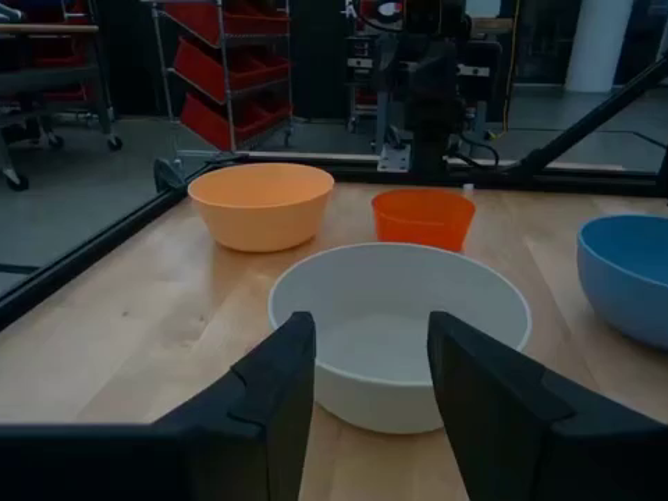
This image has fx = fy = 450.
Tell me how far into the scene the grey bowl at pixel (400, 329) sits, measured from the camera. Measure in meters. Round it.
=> 0.37m.
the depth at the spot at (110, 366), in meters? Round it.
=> 0.34m.
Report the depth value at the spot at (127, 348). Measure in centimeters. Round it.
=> 36cm.
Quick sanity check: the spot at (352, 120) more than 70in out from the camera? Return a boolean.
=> True
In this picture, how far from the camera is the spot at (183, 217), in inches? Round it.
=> 24in.
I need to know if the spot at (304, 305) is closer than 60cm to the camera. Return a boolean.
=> True
